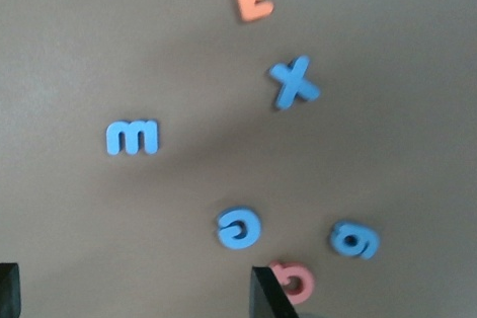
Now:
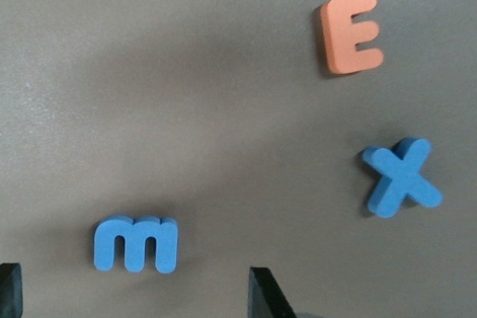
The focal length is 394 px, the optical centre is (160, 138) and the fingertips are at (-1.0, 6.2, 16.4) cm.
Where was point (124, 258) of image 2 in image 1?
[125, 147]
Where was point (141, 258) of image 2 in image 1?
[135, 145]
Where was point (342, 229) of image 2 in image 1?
[261, 120]
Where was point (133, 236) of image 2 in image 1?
[129, 131]
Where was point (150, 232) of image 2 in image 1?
[140, 128]
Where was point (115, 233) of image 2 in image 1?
[118, 130]
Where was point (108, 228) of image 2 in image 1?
[114, 127]
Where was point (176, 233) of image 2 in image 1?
[156, 128]
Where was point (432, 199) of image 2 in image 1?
[314, 93]
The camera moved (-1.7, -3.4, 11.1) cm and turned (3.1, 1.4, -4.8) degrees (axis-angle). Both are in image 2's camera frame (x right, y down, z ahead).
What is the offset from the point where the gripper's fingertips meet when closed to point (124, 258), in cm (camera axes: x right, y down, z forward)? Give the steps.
Match in image 1: (125, 147)
Lens distortion: small
With the camera's turn undone = (125, 147) rotated by (-3.1, -1.4, 4.8) degrees = (114, 165)
Disparity in y = 165 - 258 = -93 px
Pixels from centre = 165 - 138 = 27 px
Depth = (focal length * move down - pixels from centre * move ahead) / disparity = (394 * (-3.4) - 27 * 11.1) / (-93) = (-1339.6 - 299.7) / (-93) = -1639.3 / (-93) = 17.6 cm
Right of the camera = (x - centre x) * depth / focal length = (124 - 160) * 17.6 / 394 = -1.6 cm
Down from the camera = (y - centre y) * depth / focal length = (258 - 138) * 17.6 / 394 = 5.4 cm
Offset = (right, down, depth) - fingertips = (-1.6, 5.4, 17.6) - (-1.0, 6.2, 16.4) = (-0.6, -0.8, 1.2) cm
Between the fingers? maybe
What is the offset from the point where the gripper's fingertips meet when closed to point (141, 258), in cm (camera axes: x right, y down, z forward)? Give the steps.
Match in image 1: (135, 145)
Lens distortion: small
With the camera's turn undone = (135, 145) rotated by (-3.1, -1.4, 4.8) degrees = (124, 164)
Disparity in y = 164 - 258 = -94 px
Pixels from centre = 164 - 138 = 26 px
Depth = (focal length * move down - pixels from centre * move ahead) / disparity = (394 * (-3.4) - 26 * 11.1) / (-94) = (-1339.6 - 288.6) / (-94) = -1628.2 / (-94) = 17.3 cm
Right of the camera = (x - centre x) * depth / focal length = (141 - 160) * 17.3 / 394 = -0.8 cm
Down from the camera = (y - centre y) * depth / focal length = (258 - 138) * 17.3 / 394 = 5.3 cm
Offset = (right, down, depth) - fingertips = (-0.8, 5.3, 17.3) - (-1.0, 6.2, 16.4) = (0.2, -0.9, 0.9) cm
Between the fingers? maybe
